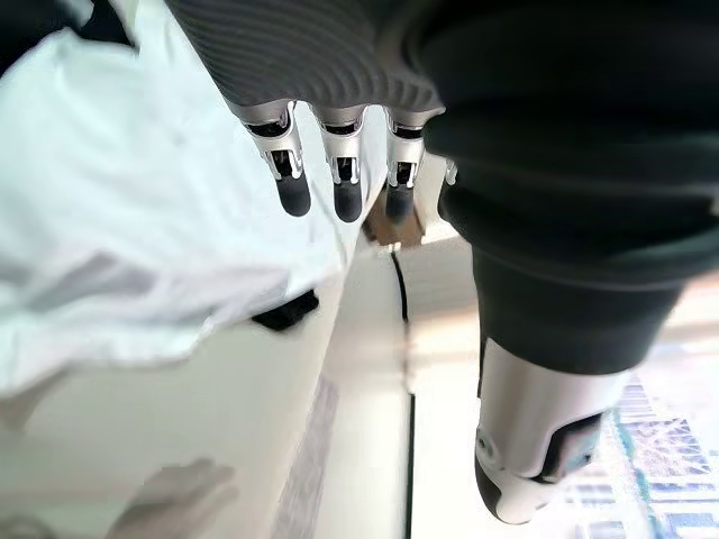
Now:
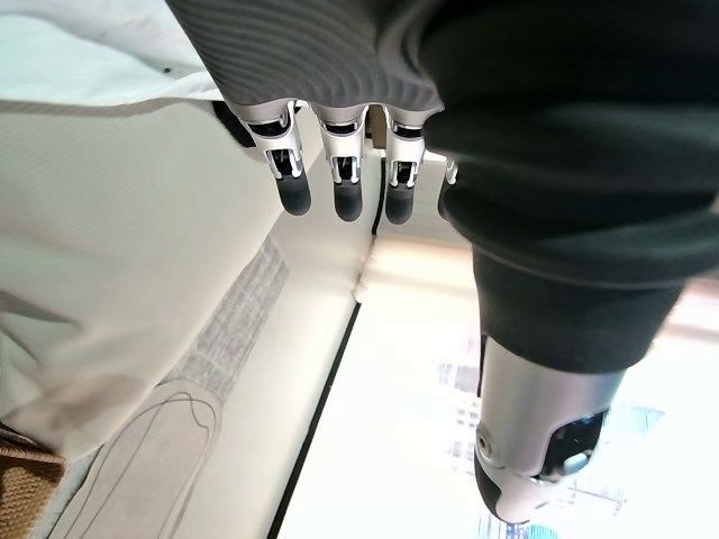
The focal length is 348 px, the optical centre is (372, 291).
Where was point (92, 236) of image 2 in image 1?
[176, 472]
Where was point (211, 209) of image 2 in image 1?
[268, 396]
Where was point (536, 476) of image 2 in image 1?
on the gripper
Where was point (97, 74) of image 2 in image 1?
[163, 347]
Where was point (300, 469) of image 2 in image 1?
out of view
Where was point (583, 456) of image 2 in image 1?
on the gripper
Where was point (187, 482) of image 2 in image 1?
out of view
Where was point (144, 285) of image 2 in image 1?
[224, 496]
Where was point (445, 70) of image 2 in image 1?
on the gripper
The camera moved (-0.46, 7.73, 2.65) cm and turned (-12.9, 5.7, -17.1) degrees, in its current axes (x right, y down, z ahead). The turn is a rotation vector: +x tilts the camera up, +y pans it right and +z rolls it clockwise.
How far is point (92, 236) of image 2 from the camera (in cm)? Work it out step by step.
In image 1: (176, 472)
Lens distortion: small
Corrected for the turn = (176, 472) rotated by (12.9, -5.7, 17.1) degrees = (110, 323)
Shift in y = 323 - 236 = 87 px
Pixels from centre = 323 - 291 = 32 px
Depth = (focal length * move down - pixels from centre * move ahead) / shift = (348 * 7.73 - 32 * 2.65) / 87 = (2690.04 - 84.8) / 87 = 2605.24 / 87 = 29.9 cm
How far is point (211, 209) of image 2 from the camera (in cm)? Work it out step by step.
In image 1: (268, 396)
Lens distortion: small
Corrected for the turn = (268, 396) rotated by (12.9, -5.7, 17.1) degrees = (218, 278)
Shift in y = 278 - 209 = 69 px
Pixels from centre = 278 - 291 = -13 px
Depth = (focal length * move down - pixels from centre * move ahead) / shift = (348 * 7.73 - (-13) * 2.65) / 69 = (2690.04 - (-34.45)) / 69 = 2724.49 / 69 = 39.5 cm
